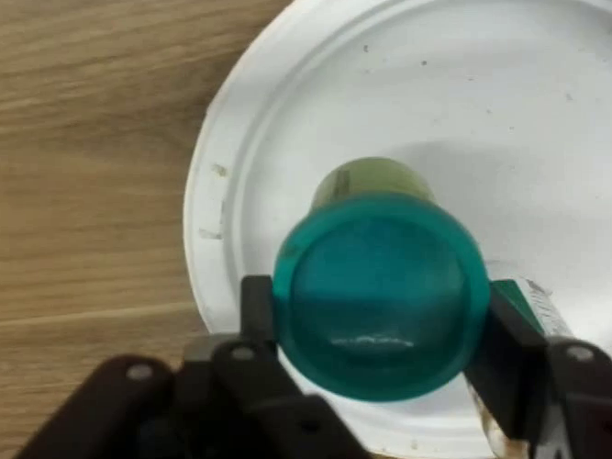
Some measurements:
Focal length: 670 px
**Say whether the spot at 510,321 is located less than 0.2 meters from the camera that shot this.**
yes

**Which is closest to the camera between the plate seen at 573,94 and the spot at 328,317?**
spot at 328,317

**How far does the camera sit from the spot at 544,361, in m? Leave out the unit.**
0.129

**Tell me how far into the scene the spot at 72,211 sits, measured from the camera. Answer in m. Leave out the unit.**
0.265

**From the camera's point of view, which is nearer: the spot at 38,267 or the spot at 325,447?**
spot at 325,447

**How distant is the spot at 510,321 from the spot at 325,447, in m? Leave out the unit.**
0.067

